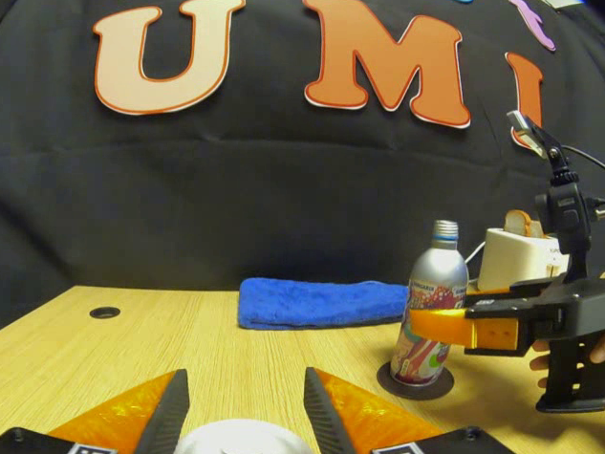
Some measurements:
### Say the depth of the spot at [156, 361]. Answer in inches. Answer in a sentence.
From the lens, the spot at [156, 361] is about 13 in away.

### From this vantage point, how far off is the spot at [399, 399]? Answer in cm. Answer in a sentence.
In this image, the depth of the spot at [399, 399] is roughly 27 cm.

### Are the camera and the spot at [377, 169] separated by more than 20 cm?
yes

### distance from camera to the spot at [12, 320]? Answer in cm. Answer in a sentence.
In camera coordinates, the spot at [12, 320] has a depth of 46 cm.

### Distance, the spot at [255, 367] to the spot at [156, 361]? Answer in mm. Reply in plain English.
Straight-line distance, the spot at [255, 367] to the spot at [156, 361]: 131 mm.

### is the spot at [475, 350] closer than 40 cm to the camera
yes

